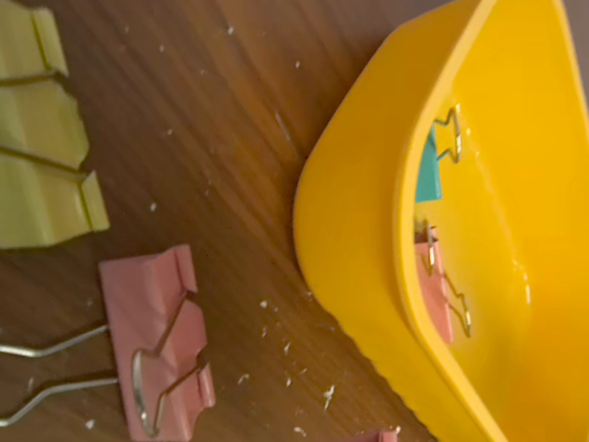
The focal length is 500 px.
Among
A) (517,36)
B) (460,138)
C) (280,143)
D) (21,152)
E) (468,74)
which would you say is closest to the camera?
(21,152)

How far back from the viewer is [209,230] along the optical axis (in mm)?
181

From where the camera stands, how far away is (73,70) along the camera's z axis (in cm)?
15.5

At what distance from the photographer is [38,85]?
0.456ft

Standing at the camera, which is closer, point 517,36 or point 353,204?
point 353,204

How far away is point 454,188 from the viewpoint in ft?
0.94

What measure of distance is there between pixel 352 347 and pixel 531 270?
175 mm

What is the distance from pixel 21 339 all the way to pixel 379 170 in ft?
0.35

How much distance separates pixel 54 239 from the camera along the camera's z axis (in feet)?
0.43

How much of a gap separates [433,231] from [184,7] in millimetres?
143

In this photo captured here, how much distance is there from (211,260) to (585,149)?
20.8 centimetres

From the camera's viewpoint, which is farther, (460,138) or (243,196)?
(460,138)

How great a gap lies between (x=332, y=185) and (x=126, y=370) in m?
0.08

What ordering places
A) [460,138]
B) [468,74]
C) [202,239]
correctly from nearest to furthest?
[202,239]
[468,74]
[460,138]

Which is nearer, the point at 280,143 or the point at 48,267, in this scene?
the point at 48,267

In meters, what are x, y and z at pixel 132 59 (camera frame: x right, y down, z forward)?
(-0.046, -0.043, 0.165)

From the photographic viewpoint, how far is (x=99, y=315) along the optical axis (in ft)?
0.52

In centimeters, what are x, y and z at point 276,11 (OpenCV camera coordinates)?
(-0.5, -7.2, 20.1)

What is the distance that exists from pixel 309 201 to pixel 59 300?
0.273 ft

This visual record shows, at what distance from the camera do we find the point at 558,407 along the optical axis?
289mm

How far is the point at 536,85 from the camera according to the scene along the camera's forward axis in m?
0.24

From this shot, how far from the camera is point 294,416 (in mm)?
208

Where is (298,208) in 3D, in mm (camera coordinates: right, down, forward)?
(3, -3, 194)
